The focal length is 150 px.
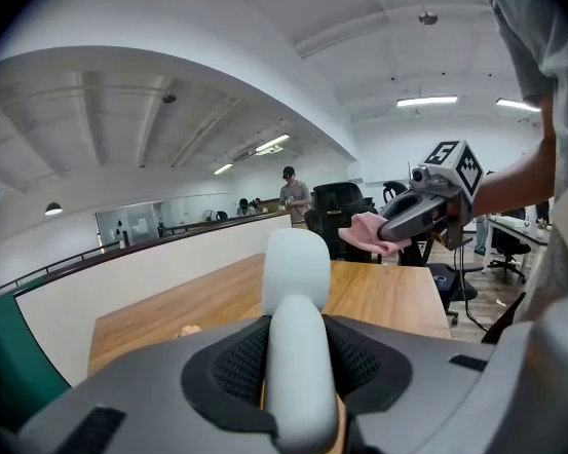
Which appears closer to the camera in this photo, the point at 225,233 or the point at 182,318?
the point at 182,318

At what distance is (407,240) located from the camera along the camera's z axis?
0.183 metres

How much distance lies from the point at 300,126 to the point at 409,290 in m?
2.284

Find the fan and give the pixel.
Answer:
(207, 216)

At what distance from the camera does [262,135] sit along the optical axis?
4.238 metres

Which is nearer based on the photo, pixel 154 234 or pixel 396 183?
pixel 396 183

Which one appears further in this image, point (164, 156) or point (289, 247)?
point (164, 156)

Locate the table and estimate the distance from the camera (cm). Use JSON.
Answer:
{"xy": [394, 294], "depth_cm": 38.8}

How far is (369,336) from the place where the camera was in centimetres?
5.6

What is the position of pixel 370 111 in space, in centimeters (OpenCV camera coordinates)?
(215.7, -302.5, 317.2)

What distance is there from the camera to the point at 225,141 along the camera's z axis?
14.620 feet

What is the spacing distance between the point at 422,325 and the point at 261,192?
17.823 feet

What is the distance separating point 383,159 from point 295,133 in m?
2.575

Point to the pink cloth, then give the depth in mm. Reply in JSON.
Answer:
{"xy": [363, 232], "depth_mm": 215}

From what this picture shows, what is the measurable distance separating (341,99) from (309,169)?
2.233 meters

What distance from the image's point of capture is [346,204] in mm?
946

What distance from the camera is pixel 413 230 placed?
17.1 cm

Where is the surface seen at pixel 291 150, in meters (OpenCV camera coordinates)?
(0.214, -2.469, 4.735)

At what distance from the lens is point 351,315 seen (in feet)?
1.127

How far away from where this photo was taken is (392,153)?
336.6cm
